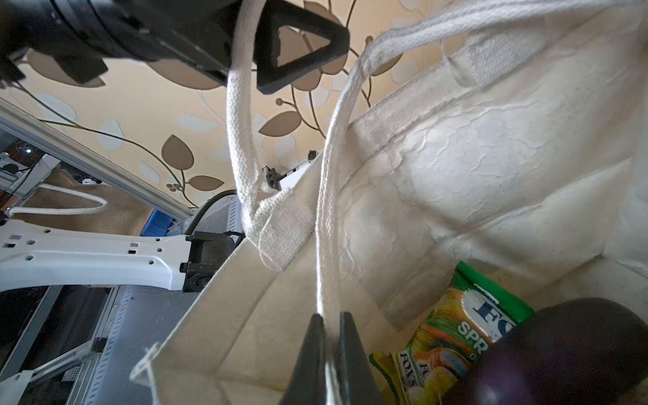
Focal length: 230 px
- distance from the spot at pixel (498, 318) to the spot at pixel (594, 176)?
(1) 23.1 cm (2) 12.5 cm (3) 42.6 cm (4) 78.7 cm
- 2
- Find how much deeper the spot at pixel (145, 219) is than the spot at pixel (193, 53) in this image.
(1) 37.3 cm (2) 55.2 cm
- 2
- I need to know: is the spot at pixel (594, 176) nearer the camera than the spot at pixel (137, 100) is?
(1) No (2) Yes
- 2
